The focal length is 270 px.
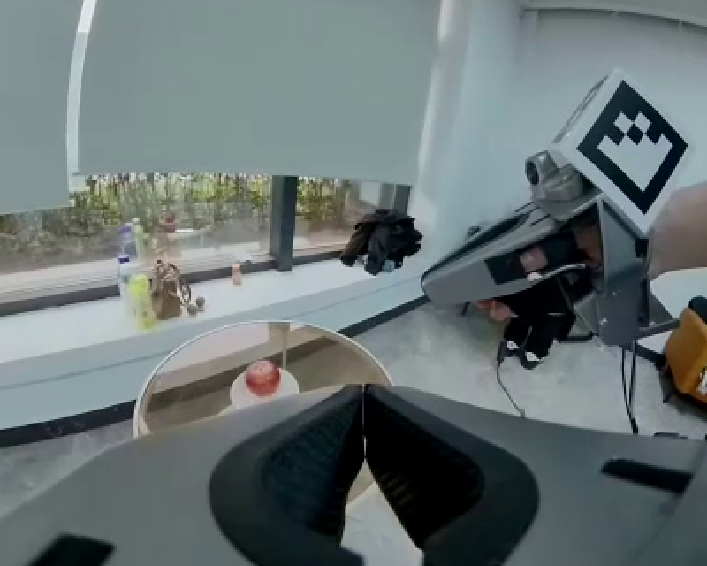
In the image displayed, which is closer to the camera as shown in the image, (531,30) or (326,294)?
(326,294)

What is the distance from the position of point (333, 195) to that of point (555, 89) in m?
2.391

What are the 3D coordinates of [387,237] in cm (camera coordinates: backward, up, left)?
(-170.7, 29.4, -22.4)

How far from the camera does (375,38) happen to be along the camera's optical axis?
1141 mm

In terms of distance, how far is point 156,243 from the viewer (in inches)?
44.12

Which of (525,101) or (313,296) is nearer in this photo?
(313,296)

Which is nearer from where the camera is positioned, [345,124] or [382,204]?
[345,124]

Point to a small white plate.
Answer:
(237, 393)

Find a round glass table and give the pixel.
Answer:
(161, 382)

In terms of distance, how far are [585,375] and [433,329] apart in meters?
1.201

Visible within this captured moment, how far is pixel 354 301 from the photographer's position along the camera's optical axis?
61.84 inches

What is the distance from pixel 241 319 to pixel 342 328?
26.20 inches

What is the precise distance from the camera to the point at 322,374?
0.755 m

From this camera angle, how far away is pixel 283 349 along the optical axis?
0.831m

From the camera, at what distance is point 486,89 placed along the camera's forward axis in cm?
161.5

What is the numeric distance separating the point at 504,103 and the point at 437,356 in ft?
7.335

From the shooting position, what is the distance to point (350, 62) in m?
1.134

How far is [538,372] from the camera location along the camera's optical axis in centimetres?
155.6

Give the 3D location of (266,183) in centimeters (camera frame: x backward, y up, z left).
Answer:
(-133.7, 53.0, 47.4)
